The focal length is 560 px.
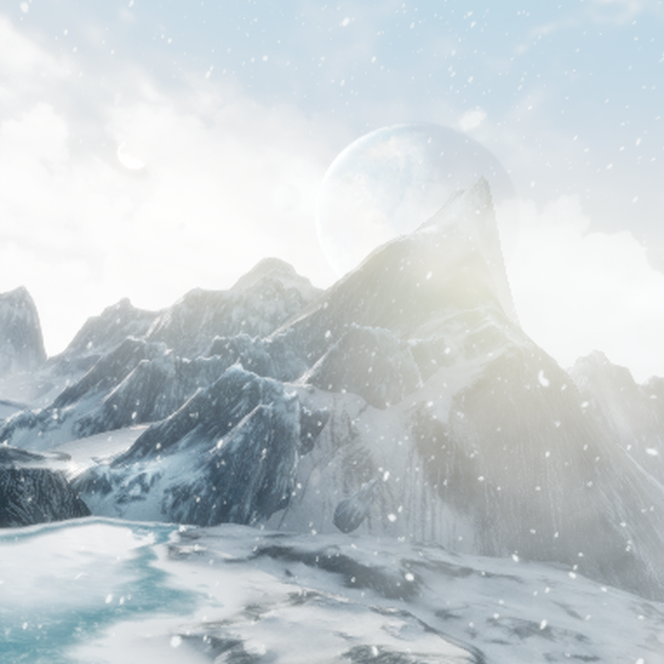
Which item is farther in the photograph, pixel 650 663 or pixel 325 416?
pixel 325 416

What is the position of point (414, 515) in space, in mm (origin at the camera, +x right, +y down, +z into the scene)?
(3459, 7230, 23233)

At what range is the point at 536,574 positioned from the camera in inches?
827

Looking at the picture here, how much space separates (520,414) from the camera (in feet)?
91.4

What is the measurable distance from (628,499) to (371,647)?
21423 mm

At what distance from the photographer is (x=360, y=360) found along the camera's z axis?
3204cm

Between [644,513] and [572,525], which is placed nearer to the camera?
[572,525]

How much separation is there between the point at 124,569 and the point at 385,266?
40.1 meters

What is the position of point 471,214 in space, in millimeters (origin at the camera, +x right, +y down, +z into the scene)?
(15089, -12407, 56907)

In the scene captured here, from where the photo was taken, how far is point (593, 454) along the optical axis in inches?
1095

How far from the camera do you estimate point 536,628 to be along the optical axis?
13.4 m

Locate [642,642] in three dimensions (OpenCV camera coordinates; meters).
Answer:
(7.67, 7.53, 14.07)

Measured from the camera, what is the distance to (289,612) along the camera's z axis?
1169 centimetres

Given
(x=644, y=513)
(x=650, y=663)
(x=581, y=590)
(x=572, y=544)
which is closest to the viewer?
(x=650, y=663)

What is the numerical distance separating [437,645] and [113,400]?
2827 centimetres

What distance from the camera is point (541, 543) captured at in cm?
2368

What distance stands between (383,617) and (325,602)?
1.34 meters

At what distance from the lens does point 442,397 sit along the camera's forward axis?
29860 mm

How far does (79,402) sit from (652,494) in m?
32.6

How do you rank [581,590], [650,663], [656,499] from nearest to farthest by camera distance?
[650,663] → [581,590] → [656,499]

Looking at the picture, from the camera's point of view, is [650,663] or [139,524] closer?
[650,663]

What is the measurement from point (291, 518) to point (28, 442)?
54.1ft

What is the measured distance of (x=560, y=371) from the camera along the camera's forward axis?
31405 millimetres
